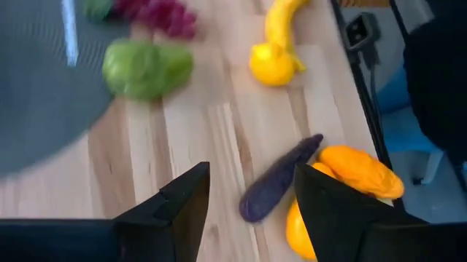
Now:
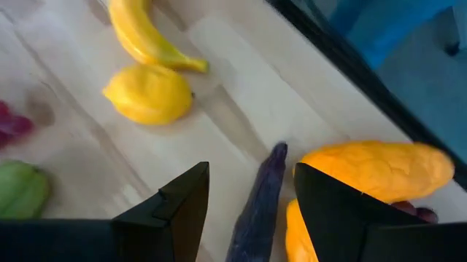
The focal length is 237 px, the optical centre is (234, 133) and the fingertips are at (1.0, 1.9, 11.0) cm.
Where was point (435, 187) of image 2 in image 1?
[391, 195]
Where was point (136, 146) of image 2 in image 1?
[243, 86]
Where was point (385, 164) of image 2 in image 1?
[375, 169]
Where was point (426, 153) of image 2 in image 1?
[395, 176]
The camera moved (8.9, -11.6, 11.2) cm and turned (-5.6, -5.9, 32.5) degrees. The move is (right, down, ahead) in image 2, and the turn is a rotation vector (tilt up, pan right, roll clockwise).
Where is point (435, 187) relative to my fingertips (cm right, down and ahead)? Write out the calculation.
In image 1: (391, 195)
Lens distortion: small
Corrected for the turn = (391, 195) rotated by (5.6, 5.9, -32.5) degrees = (431, 68)
Disparity in y = 68 − 187 = -119 px
Pixels from centre = 68 − 133 = -65 px
Depth = (focal length × move down − pixels from centre × move ahead) ÷ disparity = (237 × (-11.6) − (-65) × 11.2) ÷ (-119) = (-2749.2 − (-728)) ÷ (-119) = -2021.2 ÷ (-119) = 17.0 cm
Right of the camera ≈ 14.6 cm
Down from the camera ≈ 4.0 cm
From the fingertips = (right, down, depth) − fingertips = (14.6, 4.0, 17.0) − (1.0, 1.9, 11.0) = (13.6, 2.1, 6.0) cm
Between the fingers? no
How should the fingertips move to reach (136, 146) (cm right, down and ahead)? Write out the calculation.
In image 1: (243, 86)
Lens distortion: small
Corrected for the turn = (243, 86) rotated by (5.6, 5.9, -32.5) degrees = (233, 58)
Disparity in x = 233 − 136 = 97 px
Pixels from centre = 233 − 234 = -1 px
Depth = (focal length × move right − pixels from centre × move ahead) ÷ disparity = (237 × 8.9 − (-1) × 11.2) ÷ 97 = (2109.3 − (-11.2)) ÷ 97 = 2120.5 ÷ 97 = 21.9 cm
Right of the camera ≈ -9.2 cm
Down from the camera ≈ 1.3 cm
From the fingertips = (right, down, depth) − fingertips = (-9.2, 1.3, 21.9) − (1.0, 1.9, 11.0) = (-10.2, -0.6, 10.9) cm
Between the fingers? no
